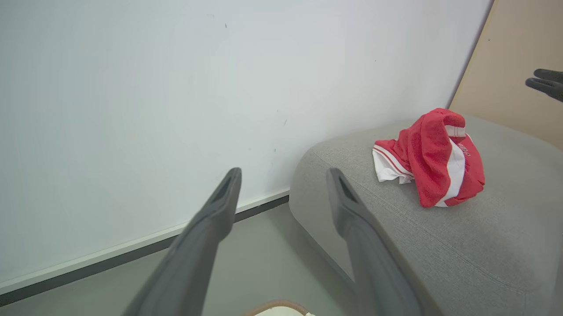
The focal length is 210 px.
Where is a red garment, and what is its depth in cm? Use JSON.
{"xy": [433, 156], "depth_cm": 39.7}
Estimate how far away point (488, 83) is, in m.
1.090
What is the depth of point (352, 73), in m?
0.727
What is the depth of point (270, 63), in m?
0.553
